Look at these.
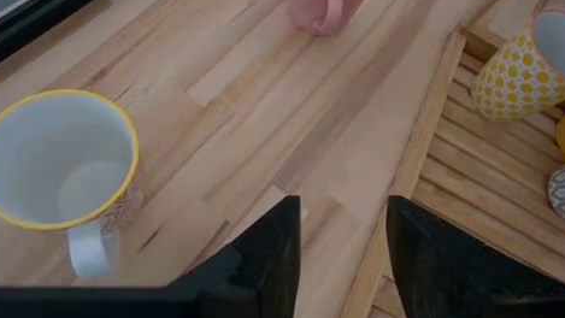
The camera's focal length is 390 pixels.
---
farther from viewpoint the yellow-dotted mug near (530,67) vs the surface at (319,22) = the surface at (319,22)
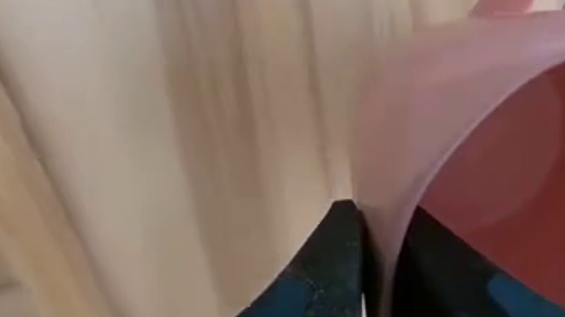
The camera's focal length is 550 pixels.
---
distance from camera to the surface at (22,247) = 18.7 centimeters
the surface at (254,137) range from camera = 20.1 centimeters
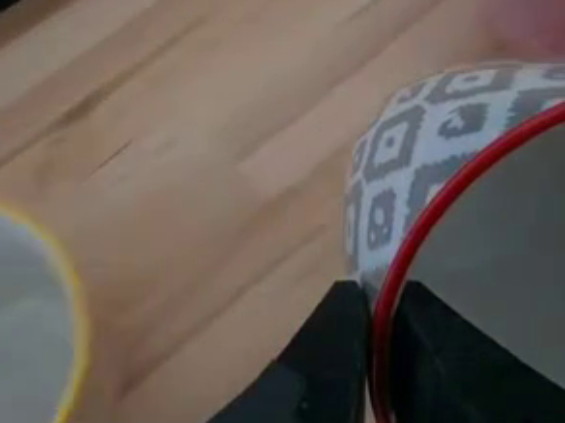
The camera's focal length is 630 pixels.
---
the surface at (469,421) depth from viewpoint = 6.2 centimeters
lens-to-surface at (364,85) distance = 30.7 centimeters
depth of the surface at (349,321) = 8.8 centimeters
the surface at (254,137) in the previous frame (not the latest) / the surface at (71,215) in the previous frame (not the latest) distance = 7.0 centimeters
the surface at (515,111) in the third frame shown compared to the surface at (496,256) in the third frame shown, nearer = the surface at (515,111) in the third frame shown
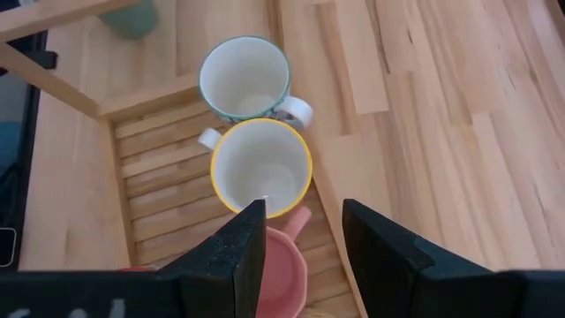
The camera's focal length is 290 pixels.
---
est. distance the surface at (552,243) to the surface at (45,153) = 62.4 centimeters
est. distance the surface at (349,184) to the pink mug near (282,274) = 12.8 centimeters
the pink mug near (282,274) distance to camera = 30.5 centimeters
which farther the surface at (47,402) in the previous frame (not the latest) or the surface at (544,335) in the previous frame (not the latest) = the surface at (47,402) in the previous frame (not the latest)
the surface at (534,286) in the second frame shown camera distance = 13.4 centimeters
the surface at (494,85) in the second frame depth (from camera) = 7.7 centimeters
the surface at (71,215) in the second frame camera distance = 20.2 centimeters
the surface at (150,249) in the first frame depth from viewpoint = 33.0 centimeters
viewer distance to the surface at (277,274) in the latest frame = 30.5 centimeters
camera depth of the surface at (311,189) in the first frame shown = 37.0 centimeters
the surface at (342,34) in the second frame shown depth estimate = 19.4 centimeters
